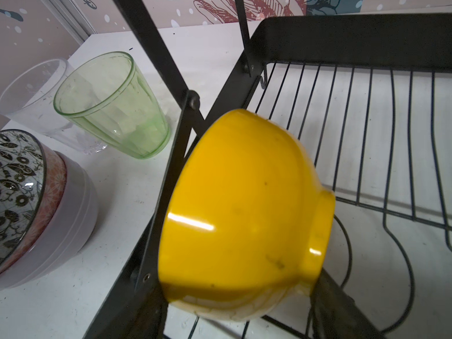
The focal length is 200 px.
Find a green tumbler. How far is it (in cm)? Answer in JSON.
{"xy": [137, 127], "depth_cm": 20.3}
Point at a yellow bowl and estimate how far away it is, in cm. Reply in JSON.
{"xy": [247, 224], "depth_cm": 7.1}
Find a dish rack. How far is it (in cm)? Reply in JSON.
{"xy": [392, 93], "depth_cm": 19.1}
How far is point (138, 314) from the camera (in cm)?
6.9
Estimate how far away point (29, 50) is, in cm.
43.3
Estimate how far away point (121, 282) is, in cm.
11.5
